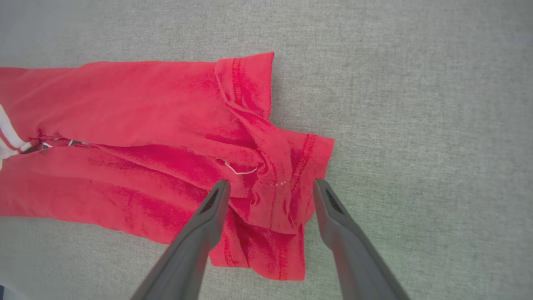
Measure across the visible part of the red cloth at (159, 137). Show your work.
Actual span ≈ 13.9 cm
Opposite edges: (138, 235), (176, 62)
Span in pixels = √((176 − 138)² + (235 − 62)²) = 177 px
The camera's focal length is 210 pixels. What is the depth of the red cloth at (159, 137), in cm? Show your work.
Depth = focal length × actual span ÷ span in pixels = 210 × 13.9 ÷ 177 = 16.5 cm
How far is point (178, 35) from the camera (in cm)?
18.1
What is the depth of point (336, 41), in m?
0.151
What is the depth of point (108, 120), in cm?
16.7
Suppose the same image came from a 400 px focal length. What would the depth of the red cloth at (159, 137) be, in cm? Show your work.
Depth = focal length × actual span ÷ span in pixels = 400 × 13.9 ÷ 177 = 31.4 cm
